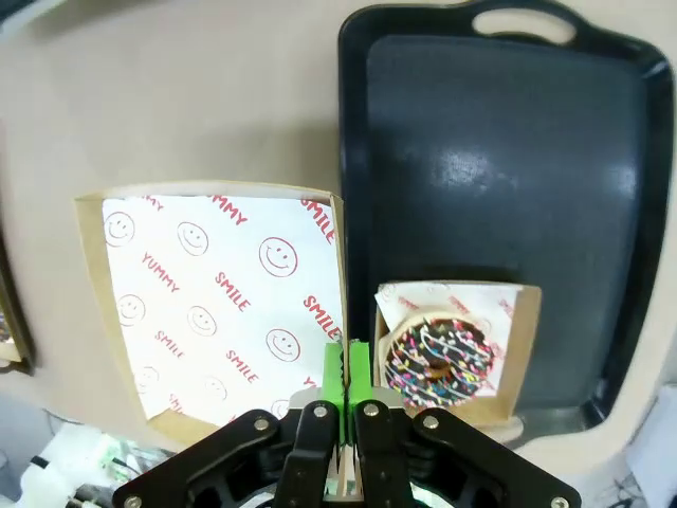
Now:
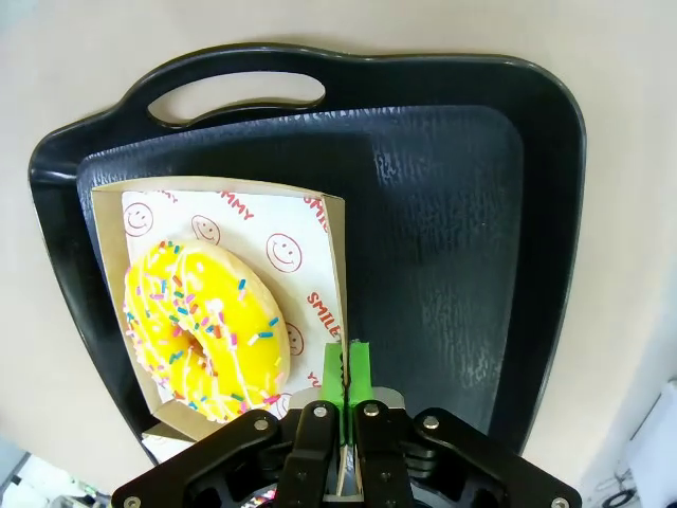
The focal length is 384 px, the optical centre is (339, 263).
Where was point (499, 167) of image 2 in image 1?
[633, 95]
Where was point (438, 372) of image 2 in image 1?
[605, 219]
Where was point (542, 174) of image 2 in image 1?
[652, 98]
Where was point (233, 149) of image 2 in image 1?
[511, 57]
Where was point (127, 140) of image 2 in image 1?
[436, 33]
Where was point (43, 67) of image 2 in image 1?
out of view
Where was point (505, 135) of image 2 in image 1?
[635, 80]
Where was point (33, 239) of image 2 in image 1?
[265, 107]
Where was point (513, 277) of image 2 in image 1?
[641, 156]
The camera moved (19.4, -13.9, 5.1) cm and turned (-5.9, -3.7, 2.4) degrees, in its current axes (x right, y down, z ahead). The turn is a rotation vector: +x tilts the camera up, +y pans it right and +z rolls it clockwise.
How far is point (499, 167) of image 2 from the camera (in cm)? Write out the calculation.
Match in image 1: (633, 95)
Lens distortion: too large to triangulate
Depth ~ 15.5 cm
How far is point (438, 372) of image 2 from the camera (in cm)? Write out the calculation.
Match in image 1: (605, 219)
Lens distortion: too large to triangulate
Depth ~ 20.7 cm
